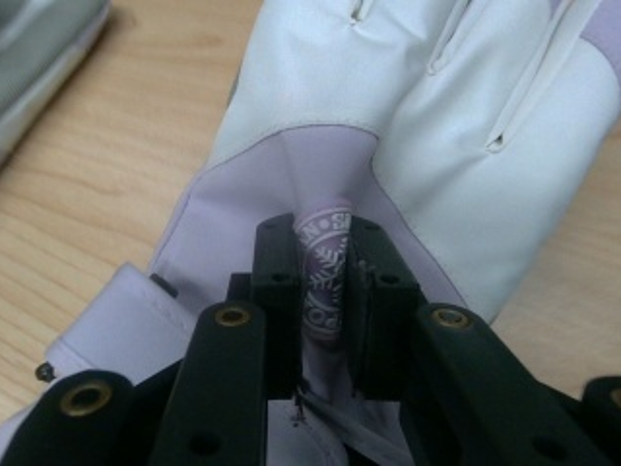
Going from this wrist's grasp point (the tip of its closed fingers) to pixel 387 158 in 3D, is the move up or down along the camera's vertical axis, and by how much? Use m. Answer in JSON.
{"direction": "up", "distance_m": 0.023}

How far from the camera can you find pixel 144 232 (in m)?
0.164

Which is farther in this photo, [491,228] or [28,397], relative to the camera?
[28,397]

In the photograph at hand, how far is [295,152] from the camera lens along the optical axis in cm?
8.8

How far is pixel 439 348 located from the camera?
0.065 meters

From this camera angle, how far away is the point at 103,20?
200mm

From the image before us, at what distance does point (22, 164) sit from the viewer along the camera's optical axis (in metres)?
0.178

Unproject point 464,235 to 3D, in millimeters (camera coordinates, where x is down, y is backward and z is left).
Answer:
(1, -99, -35)

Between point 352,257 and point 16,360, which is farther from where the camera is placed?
point 16,360

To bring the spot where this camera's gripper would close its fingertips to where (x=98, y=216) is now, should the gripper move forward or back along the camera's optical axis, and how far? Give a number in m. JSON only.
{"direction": "forward", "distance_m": 0.054}

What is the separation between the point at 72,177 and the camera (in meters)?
0.175

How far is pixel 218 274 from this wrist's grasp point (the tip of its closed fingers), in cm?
2.6

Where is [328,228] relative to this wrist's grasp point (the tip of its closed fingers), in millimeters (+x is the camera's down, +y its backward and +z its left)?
(-7, 26, -4)

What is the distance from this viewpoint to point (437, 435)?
0.065m

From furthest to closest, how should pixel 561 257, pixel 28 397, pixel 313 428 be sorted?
1. pixel 561 257
2. pixel 28 397
3. pixel 313 428

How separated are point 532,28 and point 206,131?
130mm

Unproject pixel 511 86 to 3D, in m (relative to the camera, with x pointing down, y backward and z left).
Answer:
(-0.032, -0.097, -0.044)

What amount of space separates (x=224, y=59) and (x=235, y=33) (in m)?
0.018

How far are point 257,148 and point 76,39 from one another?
0.153m

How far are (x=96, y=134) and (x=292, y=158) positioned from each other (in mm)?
138

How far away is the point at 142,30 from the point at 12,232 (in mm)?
123

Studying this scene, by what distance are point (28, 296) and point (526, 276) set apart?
18.4cm

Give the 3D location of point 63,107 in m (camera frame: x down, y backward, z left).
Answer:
(-0.060, -0.192, 0.118)

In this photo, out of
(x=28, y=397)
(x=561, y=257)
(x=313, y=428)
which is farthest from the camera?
(x=561, y=257)

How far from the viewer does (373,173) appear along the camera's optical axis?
97 millimetres

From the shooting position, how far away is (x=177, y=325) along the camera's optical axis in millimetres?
108
